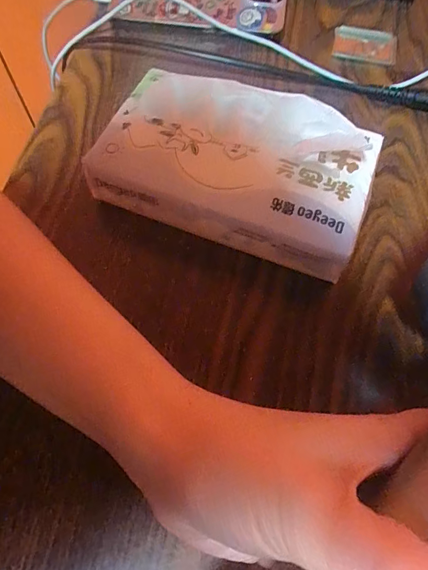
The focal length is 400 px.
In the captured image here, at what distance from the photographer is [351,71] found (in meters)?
0.29

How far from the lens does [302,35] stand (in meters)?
0.32

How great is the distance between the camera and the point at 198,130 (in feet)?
0.68

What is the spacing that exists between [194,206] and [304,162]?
0.06 metres

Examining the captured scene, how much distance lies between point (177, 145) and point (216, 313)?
91 millimetres

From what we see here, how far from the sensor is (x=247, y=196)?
0.20 meters

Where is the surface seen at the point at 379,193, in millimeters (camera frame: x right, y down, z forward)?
(103, -57, 247)

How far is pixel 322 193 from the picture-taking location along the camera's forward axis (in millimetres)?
201

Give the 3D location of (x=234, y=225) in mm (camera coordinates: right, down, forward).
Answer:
(11, -31, 204)

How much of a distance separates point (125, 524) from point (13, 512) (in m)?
0.05

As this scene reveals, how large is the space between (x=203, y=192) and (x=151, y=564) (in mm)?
170

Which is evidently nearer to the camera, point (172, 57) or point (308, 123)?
point (308, 123)

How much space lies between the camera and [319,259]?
0.20 meters

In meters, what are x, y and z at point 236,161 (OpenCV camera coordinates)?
(0.011, -0.063, 0.201)

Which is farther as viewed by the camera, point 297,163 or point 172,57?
point 172,57

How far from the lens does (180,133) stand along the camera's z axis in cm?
20.7

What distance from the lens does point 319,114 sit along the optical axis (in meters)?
0.22

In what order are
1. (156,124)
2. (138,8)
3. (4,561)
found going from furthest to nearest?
(138,8) → (156,124) → (4,561)

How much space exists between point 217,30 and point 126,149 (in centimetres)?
15.0

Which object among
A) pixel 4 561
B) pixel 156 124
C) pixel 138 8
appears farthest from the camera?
pixel 138 8

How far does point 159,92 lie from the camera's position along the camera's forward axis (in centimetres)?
21.9

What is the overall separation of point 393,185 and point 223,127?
0.386ft
